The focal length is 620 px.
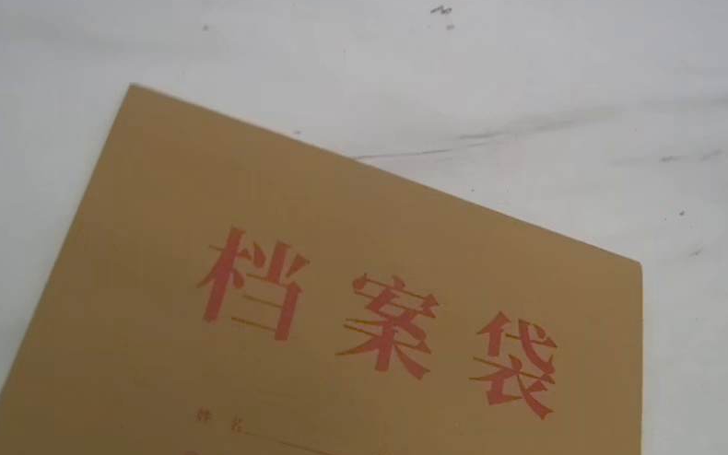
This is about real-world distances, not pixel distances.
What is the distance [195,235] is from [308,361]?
0.063 m

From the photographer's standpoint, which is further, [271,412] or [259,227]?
[259,227]

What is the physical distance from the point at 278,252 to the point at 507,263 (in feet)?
0.330

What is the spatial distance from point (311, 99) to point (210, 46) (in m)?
0.048

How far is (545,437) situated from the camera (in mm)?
239

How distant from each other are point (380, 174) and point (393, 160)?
11 millimetres

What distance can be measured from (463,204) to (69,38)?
17.4 centimetres

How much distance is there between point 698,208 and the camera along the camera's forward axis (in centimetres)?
32.5

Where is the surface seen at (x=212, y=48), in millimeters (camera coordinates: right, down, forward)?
(-64, -69, 285)

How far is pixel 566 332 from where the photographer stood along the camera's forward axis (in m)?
0.264

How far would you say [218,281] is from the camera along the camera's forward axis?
234mm

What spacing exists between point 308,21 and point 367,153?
0.069 meters

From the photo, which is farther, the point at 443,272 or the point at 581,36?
the point at 581,36

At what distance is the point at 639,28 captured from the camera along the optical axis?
379 mm

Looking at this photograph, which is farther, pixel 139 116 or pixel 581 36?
pixel 581 36

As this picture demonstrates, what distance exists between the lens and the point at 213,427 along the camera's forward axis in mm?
207

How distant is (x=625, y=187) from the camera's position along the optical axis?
317 millimetres

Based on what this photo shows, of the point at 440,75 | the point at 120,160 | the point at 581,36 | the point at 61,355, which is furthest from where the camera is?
the point at 581,36

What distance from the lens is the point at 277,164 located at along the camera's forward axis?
26.5cm

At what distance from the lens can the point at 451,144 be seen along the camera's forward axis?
11.71 inches

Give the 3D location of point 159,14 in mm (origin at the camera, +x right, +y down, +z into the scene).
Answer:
(-86, -82, 286)

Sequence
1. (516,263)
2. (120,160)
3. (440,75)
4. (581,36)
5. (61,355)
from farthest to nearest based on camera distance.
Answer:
(581,36)
(440,75)
(516,263)
(120,160)
(61,355)

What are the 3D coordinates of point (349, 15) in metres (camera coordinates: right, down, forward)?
(-0.006, -0.092, 0.318)
